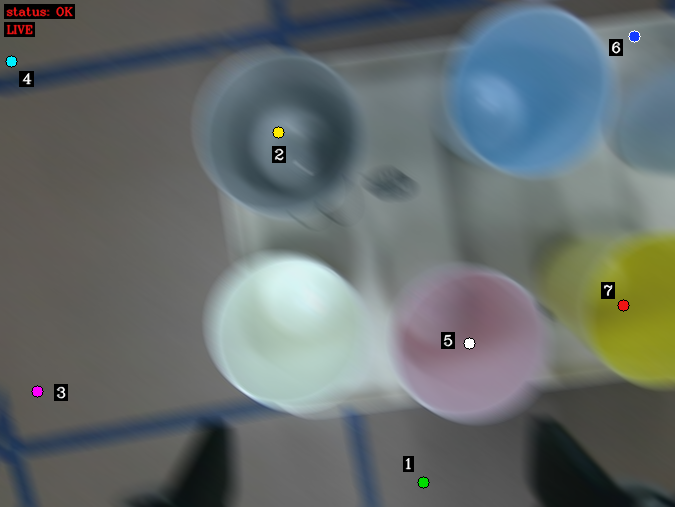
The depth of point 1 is 334 mm.
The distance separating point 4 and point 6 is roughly 382 mm.
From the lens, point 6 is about 295 mm away.
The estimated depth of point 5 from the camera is 284 mm.
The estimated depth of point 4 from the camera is 301 mm.
